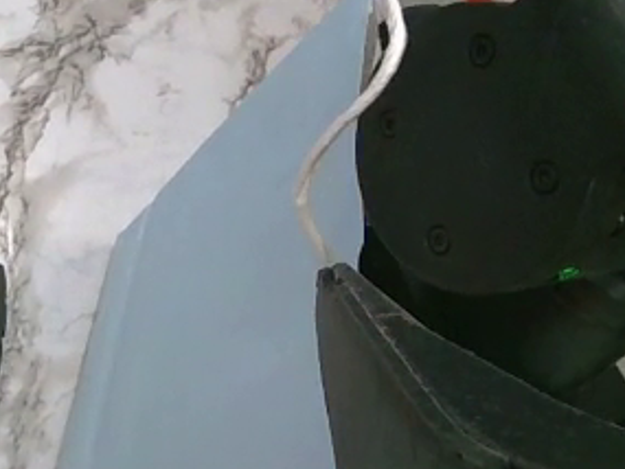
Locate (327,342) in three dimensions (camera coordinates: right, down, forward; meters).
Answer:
(0.002, 0.017, 0.139)

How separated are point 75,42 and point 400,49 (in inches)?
17.02

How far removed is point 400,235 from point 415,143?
2.0cm

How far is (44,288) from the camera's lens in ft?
1.587

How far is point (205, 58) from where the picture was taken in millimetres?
606

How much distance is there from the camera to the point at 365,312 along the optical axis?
0.392ft

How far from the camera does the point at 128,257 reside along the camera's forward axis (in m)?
0.464

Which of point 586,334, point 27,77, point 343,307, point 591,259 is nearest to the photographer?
point 343,307

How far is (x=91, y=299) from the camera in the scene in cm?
49.5

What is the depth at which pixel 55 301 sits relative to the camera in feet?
1.588

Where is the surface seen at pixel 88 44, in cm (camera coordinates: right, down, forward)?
(-15.2, -12.9, 56.3)

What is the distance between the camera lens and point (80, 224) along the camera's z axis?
51.0 centimetres

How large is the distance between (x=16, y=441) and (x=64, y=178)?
16.1 centimetres

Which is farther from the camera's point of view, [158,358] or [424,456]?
[158,358]

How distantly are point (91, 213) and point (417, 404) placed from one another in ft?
1.485

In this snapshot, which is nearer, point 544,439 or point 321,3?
point 544,439

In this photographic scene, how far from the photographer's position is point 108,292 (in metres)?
0.479

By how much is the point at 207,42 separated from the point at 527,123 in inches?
19.02

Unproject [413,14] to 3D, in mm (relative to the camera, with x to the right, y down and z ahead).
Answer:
(20, -46, 179)

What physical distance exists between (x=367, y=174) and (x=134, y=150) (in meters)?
0.385

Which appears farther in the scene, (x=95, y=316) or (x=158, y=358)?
(x=95, y=316)

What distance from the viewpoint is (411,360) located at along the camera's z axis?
101 millimetres

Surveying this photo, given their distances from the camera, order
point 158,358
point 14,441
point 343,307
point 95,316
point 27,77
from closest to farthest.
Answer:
1. point 343,307
2. point 158,358
3. point 14,441
4. point 95,316
5. point 27,77
